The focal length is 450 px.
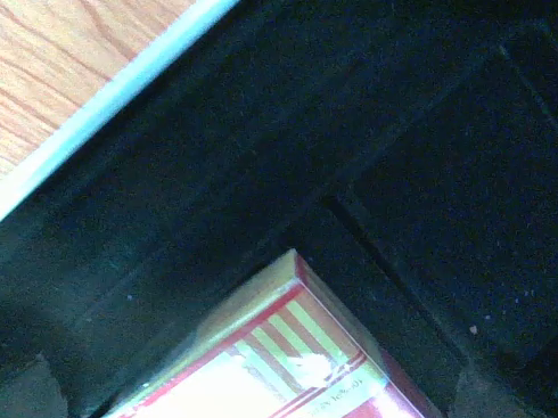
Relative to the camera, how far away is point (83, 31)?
12.1 cm

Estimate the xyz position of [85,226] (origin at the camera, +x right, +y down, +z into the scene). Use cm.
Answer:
(-5.3, 0.5, 11.9)

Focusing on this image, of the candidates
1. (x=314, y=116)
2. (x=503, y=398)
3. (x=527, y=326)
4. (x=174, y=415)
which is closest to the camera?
(x=503, y=398)

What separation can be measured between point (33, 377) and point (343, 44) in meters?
0.113

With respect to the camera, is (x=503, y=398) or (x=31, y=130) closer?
(x=503, y=398)

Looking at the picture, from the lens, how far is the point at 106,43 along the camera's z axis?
0.402 feet

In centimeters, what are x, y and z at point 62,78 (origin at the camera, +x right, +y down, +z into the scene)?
(-6.0, -3.6, 12.1)

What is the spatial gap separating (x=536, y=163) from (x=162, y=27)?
0.400 feet

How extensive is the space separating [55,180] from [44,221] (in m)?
0.012

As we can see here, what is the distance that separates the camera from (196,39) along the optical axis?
0.123m

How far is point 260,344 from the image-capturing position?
0.110 meters

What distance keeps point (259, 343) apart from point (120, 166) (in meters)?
0.059

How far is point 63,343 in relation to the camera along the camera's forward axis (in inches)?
4.76

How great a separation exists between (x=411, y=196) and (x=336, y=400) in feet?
0.210

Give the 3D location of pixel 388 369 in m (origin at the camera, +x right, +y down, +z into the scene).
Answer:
(0.029, 0.043, 0.119)

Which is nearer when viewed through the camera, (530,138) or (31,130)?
(31,130)

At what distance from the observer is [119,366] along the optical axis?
0.122 meters

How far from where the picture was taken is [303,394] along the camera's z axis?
11.3 centimetres

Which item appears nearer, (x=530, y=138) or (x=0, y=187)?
(x=0, y=187)

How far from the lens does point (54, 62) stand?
0.120 meters

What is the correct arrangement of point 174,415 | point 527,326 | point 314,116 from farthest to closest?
point 527,326
point 314,116
point 174,415

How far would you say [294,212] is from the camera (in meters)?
0.132
